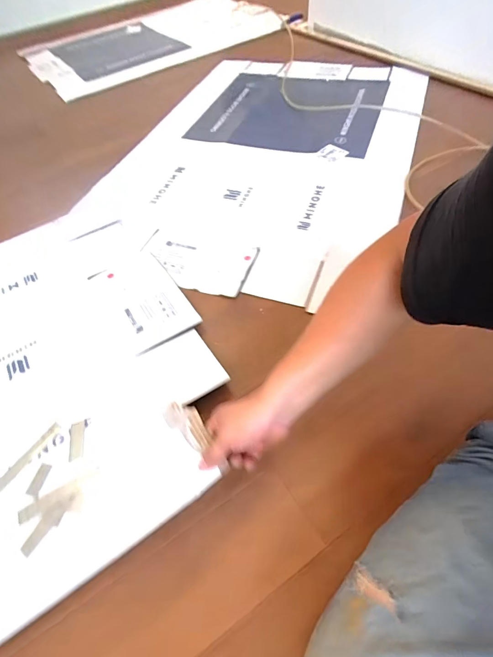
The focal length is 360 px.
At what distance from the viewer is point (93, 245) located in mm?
864

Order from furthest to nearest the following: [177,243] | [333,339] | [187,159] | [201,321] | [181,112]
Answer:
1. [181,112]
2. [187,159]
3. [177,243]
4. [201,321]
5. [333,339]

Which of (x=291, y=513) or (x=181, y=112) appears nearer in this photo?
(x=291, y=513)

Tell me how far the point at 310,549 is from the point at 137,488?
24.5cm

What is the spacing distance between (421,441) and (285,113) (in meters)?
1.191

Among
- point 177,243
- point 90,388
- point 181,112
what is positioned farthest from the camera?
point 181,112

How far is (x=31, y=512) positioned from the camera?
19.83 inches

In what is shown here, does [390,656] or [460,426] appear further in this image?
[460,426]

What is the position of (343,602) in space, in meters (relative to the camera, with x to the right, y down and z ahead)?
(0.094, 0.265, 0.346)

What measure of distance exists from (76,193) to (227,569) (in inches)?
50.27

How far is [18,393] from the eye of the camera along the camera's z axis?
63.6 centimetres

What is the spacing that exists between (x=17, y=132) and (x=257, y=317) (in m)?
1.224

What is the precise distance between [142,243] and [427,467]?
729 millimetres

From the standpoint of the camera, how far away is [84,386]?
2.034ft

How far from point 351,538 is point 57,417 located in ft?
1.587

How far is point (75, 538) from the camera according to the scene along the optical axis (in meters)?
0.467

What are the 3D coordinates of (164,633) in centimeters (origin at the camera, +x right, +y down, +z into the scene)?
(-10.1, 37.4, 43.8)

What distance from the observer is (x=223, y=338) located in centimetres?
68.2

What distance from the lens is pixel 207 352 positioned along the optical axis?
636 millimetres

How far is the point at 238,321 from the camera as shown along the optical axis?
0.700 meters

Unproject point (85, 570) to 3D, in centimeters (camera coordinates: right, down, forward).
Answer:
(-19.9, 29.9, 44.0)

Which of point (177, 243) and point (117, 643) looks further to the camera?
point (177, 243)

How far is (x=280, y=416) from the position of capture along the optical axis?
43.5 cm
